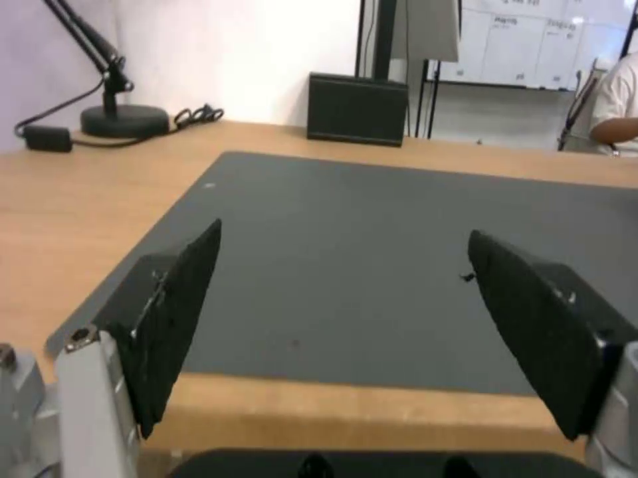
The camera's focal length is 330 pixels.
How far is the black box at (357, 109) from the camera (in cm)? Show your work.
Actual span ≈ 19.6 cm
Edge pixels: (308, 105), (405, 114)
Apparent span = √((405 − 308)² + (114 − 105)²) = 97 px
Depth = focal length × actual span / apparent span = 330 × 19.6 / 97 = 66.7 cm
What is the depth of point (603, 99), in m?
1.791
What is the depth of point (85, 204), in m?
0.343
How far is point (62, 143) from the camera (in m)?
0.469
